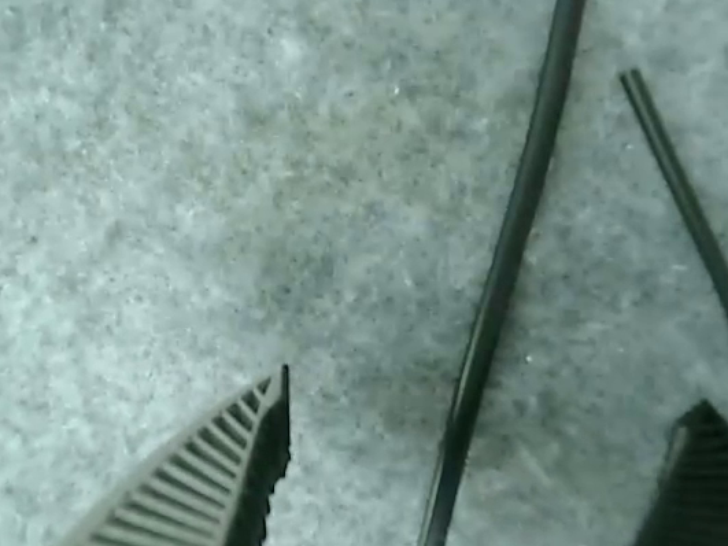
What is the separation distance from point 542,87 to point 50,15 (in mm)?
108

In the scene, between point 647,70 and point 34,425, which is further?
point 34,425

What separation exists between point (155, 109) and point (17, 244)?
4.5 cm

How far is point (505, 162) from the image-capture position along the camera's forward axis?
0.124 metres

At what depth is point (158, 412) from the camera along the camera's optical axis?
0.451 ft

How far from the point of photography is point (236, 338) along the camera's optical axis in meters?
0.134

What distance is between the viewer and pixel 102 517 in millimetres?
82

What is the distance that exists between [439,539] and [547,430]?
0.032 m

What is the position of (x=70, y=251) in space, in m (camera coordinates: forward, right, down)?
(0.140, -0.066, -0.005)

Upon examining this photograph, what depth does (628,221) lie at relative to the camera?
4.77 inches

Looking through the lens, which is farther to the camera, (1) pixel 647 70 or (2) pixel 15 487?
(2) pixel 15 487

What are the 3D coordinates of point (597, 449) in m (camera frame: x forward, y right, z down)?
(0.123, 0.046, 0.035)

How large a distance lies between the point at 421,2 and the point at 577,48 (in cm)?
3.2

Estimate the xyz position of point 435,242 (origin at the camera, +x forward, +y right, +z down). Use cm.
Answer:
(12.7, 1.5, -0.6)

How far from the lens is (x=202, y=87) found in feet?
0.439

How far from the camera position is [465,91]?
0.410 ft

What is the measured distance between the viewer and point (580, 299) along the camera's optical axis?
0.403ft

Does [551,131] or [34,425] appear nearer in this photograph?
[551,131]

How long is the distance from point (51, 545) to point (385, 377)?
89 millimetres

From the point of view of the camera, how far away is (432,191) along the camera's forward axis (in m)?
0.127
